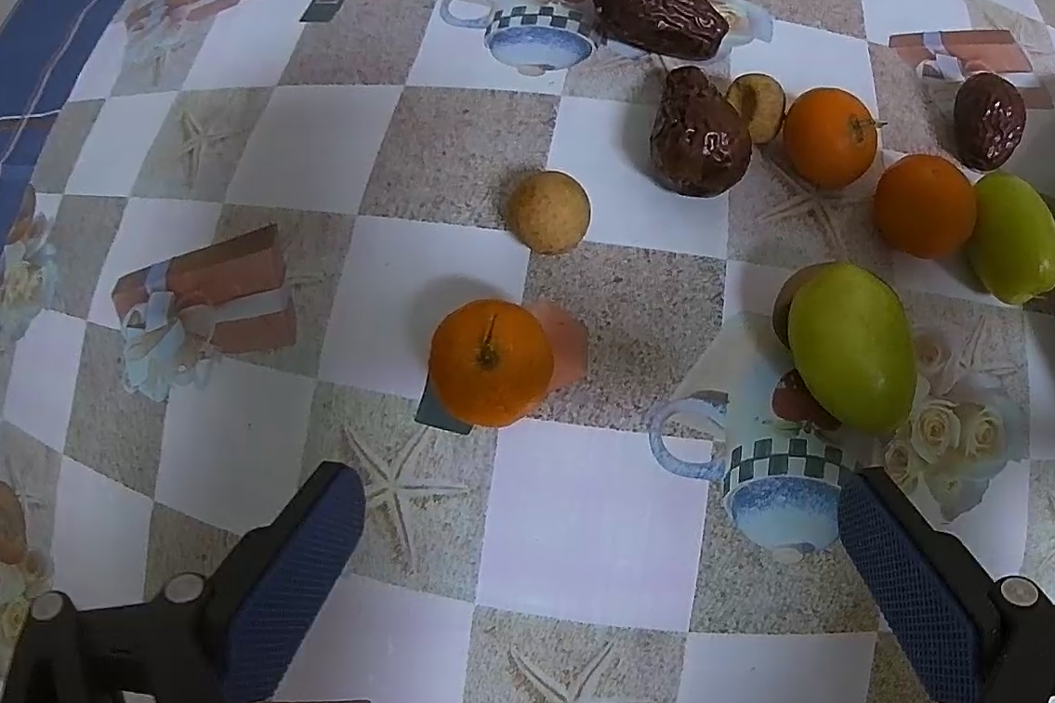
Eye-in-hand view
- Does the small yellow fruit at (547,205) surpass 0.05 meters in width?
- no
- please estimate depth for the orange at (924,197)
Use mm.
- 171 millimeters
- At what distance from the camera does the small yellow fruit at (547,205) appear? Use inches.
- 6.8 inches
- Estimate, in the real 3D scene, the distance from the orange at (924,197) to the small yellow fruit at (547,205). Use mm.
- 127 millimeters
